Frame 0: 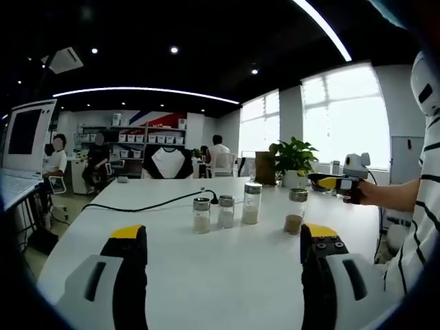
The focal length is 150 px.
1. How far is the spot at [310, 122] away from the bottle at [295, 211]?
Roughly 2.68 m.
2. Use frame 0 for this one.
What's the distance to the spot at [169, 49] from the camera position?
Roughly 1.93 m.
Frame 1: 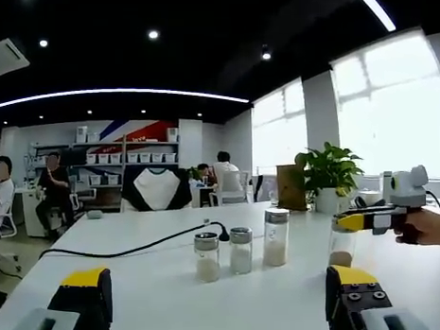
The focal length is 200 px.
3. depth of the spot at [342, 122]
Roughly 2.41 m.
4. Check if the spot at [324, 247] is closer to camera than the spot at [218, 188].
Yes.
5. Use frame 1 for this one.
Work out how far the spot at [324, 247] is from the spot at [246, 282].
Roughly 0.28 m.
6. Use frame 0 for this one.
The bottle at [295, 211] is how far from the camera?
Roughly 0.33 m.
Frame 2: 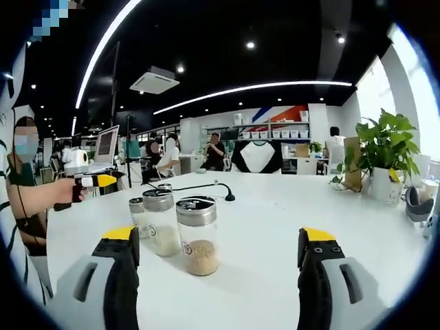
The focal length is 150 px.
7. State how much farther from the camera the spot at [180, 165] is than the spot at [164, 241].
Roughly 3.74 m.
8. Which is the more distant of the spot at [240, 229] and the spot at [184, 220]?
The spot at [240, 229].
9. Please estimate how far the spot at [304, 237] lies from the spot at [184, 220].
Roughly 0.13 m.
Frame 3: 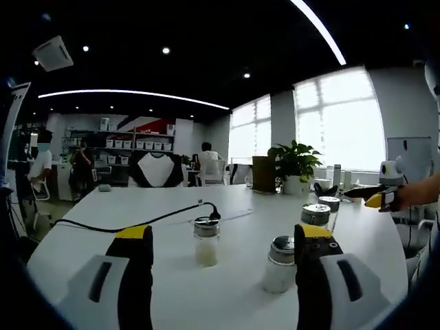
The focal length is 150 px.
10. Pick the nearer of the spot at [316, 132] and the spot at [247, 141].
The spot at [316, 132].
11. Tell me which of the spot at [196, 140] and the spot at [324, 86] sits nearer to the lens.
The spot at [324, 86].
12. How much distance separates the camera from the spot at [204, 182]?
Roughly 2.67 m.
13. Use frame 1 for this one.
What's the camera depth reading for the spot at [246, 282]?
Roughly 0.32 m.
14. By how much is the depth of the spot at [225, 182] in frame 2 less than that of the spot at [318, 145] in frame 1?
1.99 m.
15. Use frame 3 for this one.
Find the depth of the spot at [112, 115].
Roughly 3.81 m.
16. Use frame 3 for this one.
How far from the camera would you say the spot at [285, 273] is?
Roughly 0.14 m.
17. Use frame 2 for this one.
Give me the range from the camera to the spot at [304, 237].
Roughly 0.09 m.
